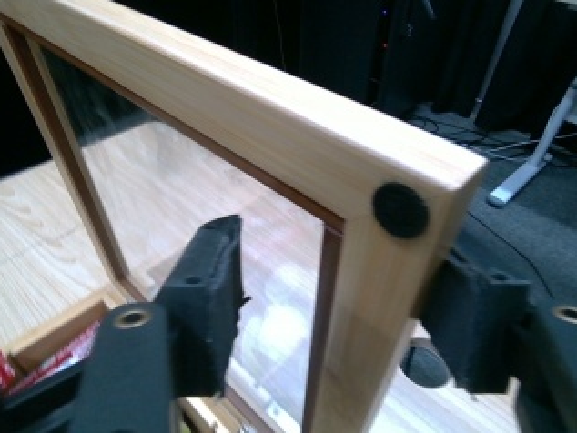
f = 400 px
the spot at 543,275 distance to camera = 127cm
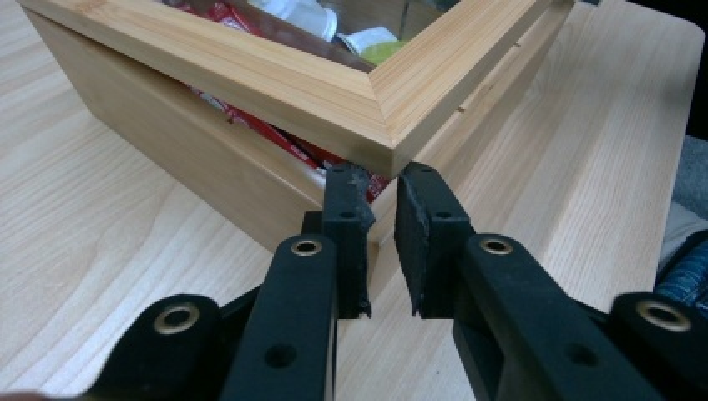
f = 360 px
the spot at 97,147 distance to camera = 23cm
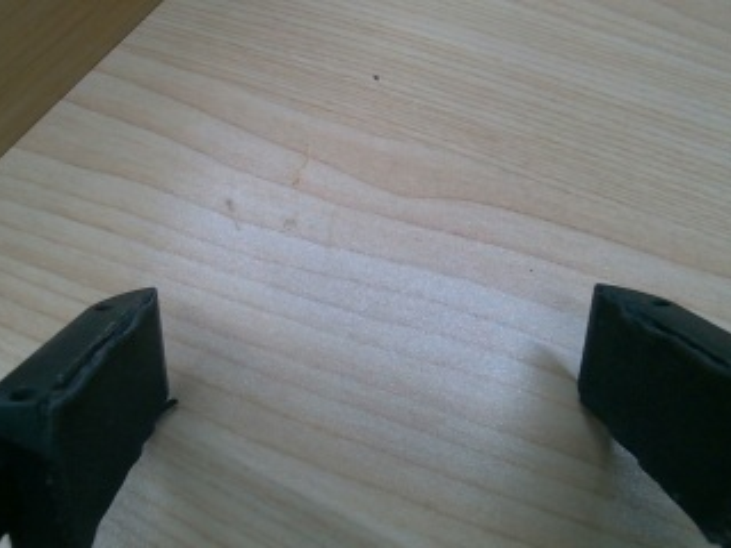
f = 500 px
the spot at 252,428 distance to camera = 10cm
